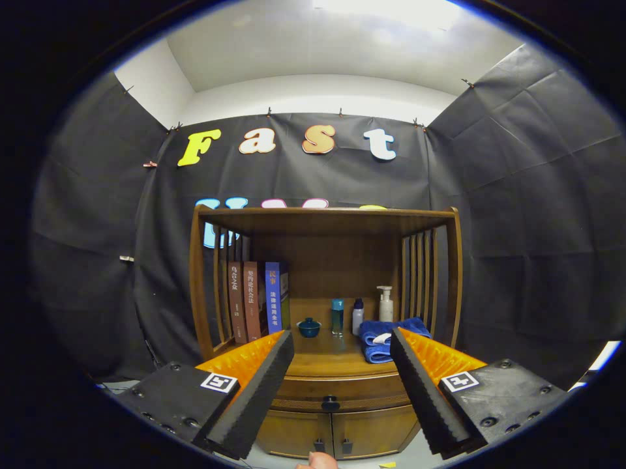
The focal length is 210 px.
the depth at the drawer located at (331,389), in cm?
That's 31.5 cm.
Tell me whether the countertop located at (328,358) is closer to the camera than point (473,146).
yes
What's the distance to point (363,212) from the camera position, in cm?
39.0 cm from the camera.
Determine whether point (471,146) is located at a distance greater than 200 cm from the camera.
no
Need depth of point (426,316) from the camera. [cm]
Depth: 45.9 cm.
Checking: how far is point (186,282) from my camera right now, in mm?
Close to 1023 mm.
